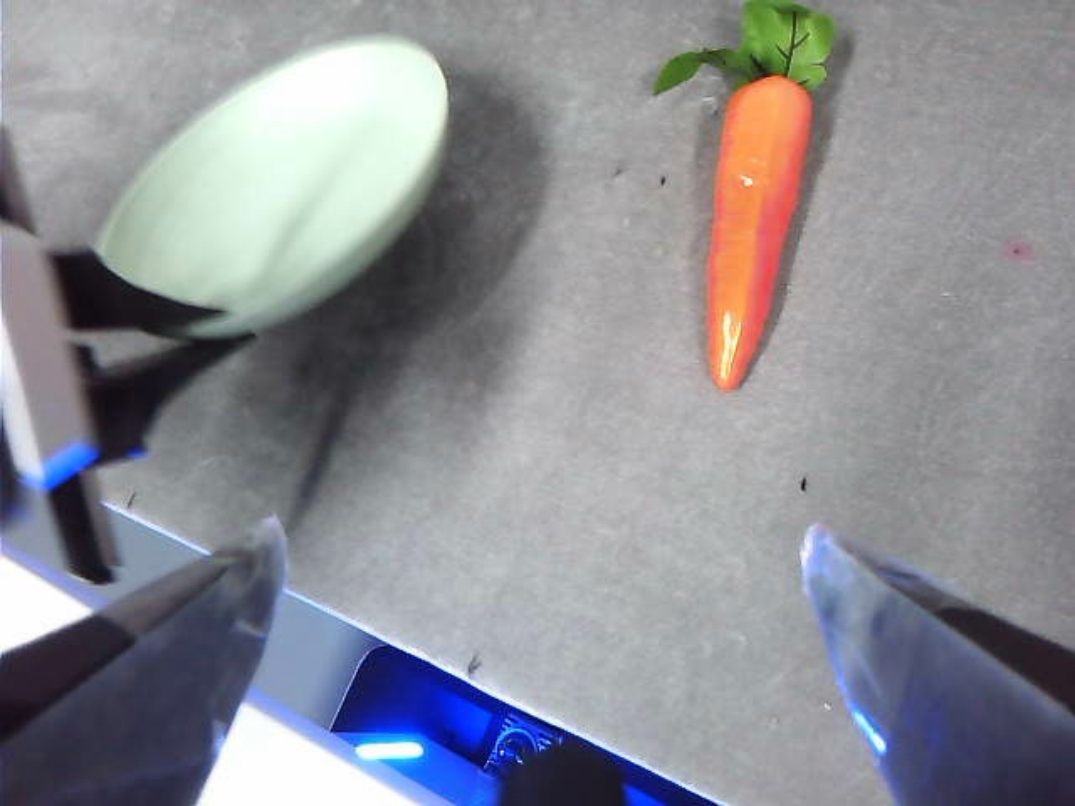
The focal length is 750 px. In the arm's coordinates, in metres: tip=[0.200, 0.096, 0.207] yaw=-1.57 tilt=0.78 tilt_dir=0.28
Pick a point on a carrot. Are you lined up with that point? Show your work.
Carrot: at (778, 62)
Going straight down, the gripper lands at: (671, 636)
Gap right in the image ≈ 0.065 m
Gap up in the image ≈ 0.248 m
Image right, in the arm's axes = (cos(yaw), sin(yaw)) = (cos(-1.57), sin(-1.57)) = (0.001, -1.000)
Image up, in the arm's axes = (-sin(yaw), cos(yaw)) = (1.000, 0.001)
Move = gap right × image right + gap up × image up = 0.065 × (0.001, -1.000) + 0.248 × (1.000, 0.001) = (0.248, -0.065) m
Target = tip + move = (0.200, 0.096) + (0.248, -0.065) = (0.448, 0.031) m
Length of the move = √(0.248² + (-0.065)²) = 0.256 m
Lined up (within 0.02 m)? 0.256 ≥ 0.02, so no
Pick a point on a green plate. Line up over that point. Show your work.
Green plate: at (289, 185)
Going straight down, the gripper lands at: (671, 636)
Gap right in the image ≈ -0.179 m
Gap up in the image ≈ 0.219 m
Image right, in the arm's axes = (cos(yaw), sin(yaw)) = (cos(-1.57), sin(-1.57)) = (0.001, -1.000)
Image up, in the arm's axes = (-sin(yaw), cos(yaw)) = (1.000, 0.001)
Move = gap right × image right + gap up × image up = -0.179 × (0.001, -1.000) + 0.219 × (1.000, 0.001) = (0.219, 0.179) m
Target = tip + move = (0.200, 0.096) + (0.219, 0.179) = (0.419, 0.275) m
Length of the move = √(0.219² + 0.179²) = 0.283 m
Already lined up (within 0.02 m)? 0.283 ≥ 0.02, so no
